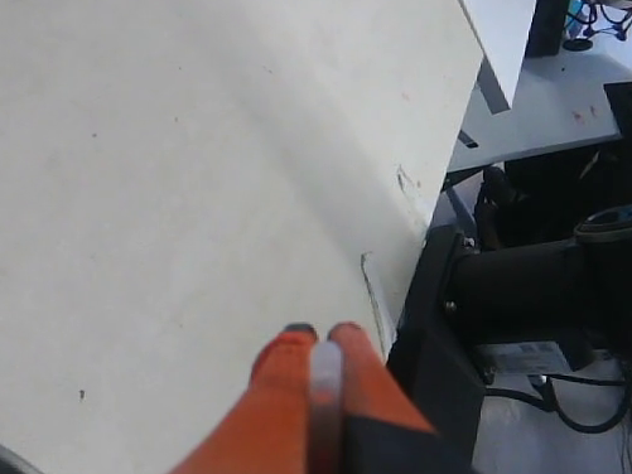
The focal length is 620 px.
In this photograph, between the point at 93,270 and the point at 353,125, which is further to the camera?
the point at 353,125

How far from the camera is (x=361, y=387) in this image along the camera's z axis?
0.302 ft

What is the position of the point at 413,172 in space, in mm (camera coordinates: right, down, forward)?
(82, -55, 519)

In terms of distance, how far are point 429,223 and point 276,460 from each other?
1.530ft

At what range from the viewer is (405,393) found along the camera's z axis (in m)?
0.405

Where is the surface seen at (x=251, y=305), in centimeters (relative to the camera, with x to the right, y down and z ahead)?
(-3.4, 3.6, 32.7)

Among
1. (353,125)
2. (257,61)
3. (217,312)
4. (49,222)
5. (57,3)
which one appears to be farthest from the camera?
(353,125)

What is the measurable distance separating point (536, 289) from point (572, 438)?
9.250ft

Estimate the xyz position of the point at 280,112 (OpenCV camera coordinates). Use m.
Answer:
(-0.022, -0.077, 0.383)

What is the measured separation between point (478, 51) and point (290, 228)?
1.528 ft

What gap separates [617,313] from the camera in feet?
1.340

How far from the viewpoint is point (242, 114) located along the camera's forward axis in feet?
1.155

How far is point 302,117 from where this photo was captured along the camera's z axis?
1.315 feet

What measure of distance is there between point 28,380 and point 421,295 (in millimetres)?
295

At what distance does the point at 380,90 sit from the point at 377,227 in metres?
0.122

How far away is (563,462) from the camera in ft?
9.049

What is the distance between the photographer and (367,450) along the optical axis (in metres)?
0.076

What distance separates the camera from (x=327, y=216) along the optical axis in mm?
401

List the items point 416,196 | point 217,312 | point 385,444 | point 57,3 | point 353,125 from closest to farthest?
point 385,444 < point 57,3 < point 217,312 < point 353,125 < point 416,196

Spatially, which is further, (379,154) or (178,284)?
(379,154)

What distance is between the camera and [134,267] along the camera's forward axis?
10.75 inches

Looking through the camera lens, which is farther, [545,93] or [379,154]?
[545,93]

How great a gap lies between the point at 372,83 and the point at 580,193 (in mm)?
1555
